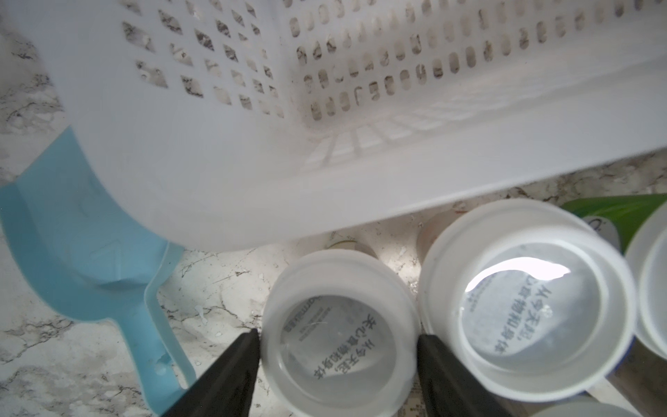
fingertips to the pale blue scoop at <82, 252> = 219 mm
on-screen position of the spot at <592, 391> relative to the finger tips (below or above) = below
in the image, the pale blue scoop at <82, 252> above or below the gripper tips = above
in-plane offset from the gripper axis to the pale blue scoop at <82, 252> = left 199 mm, then down 21 mm
